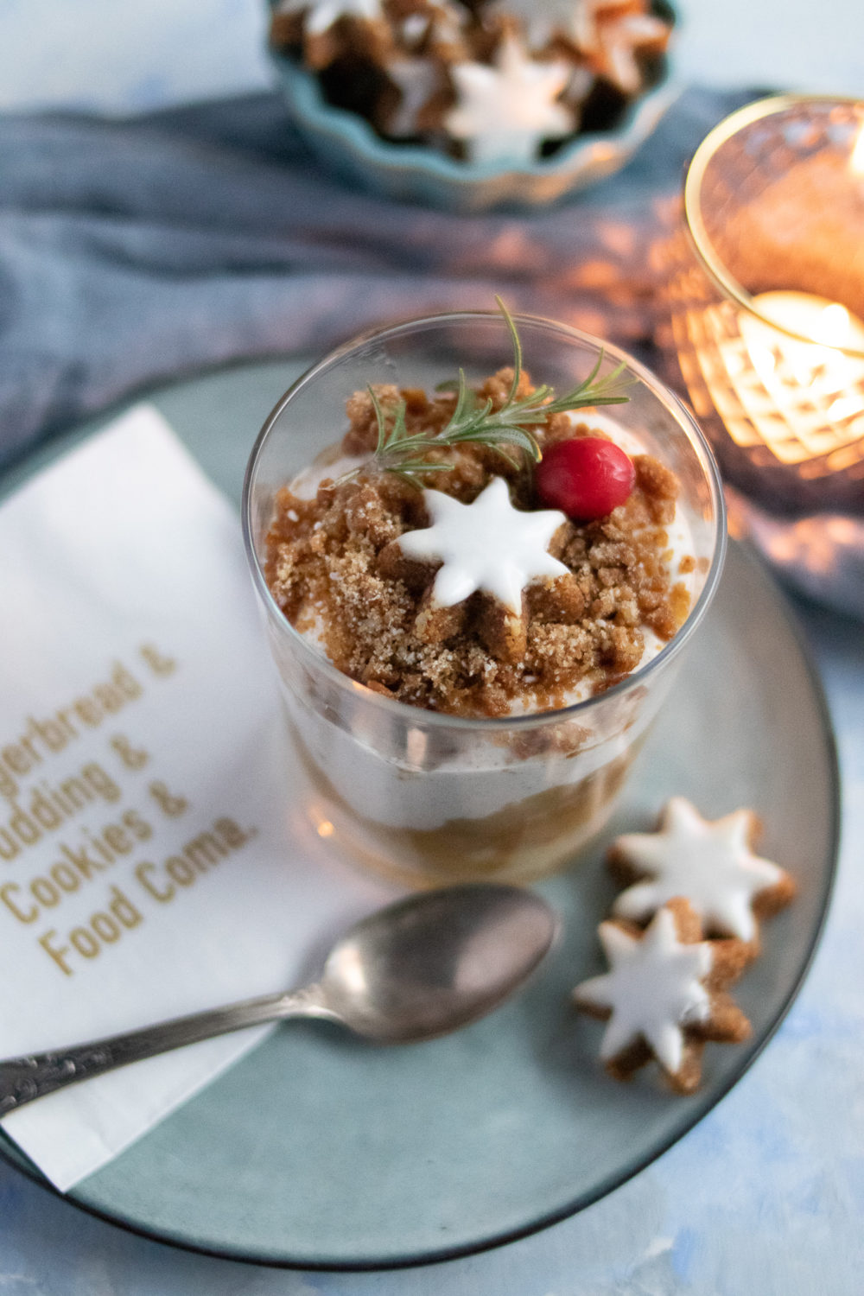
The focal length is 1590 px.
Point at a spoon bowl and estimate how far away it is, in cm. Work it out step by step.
Position in the image: (435, 962)
Edge pixels: (327, 1003), (552, 912)
Apparent span = √((552 - 327)² + (1003 - 912)²) = 243 px
True span ≈ 4.5 cm
Depth = focal length · true span / apparent span = 1590 · 4.5 / 243 = 29.4 cm
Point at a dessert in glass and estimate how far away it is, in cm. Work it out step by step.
Position in the image: (477, 587)
Edge pixels: (441, 883), (504, 311)
Apparent span = √((504 - 441)² + (883 - 311)²) = 575 px
True span ≈ 9.7 cm
Depth = focal length · true span / apparent span = 1590 · 9.7 / 575 = 26.8 cm
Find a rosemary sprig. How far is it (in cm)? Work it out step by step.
Position in the image: (485, 419)
Edge pixels: (339, 479), (619, 375)
Apparent span = √((619 - 339)² + (479 - 375)²) = 299 px
True span ≈ 5.0 cm
Depth = focal length · true span / apparent span = 1590 · 5.0 / 299 = 26.6 cm
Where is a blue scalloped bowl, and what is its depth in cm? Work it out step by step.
Position in the image: (446, 171)
Edge pixels: (306, 140), (620, 163)
Apparent span = √((620 - 306)² + (163 - 140)²) = 315 px
True span ≈ 7.3 cm
Depth = focal length · true span / apparent span = 1590 · 7.3 / 315 = 36.8 cm
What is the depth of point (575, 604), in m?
0.260
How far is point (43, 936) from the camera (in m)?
0.291
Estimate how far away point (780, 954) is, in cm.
29.8
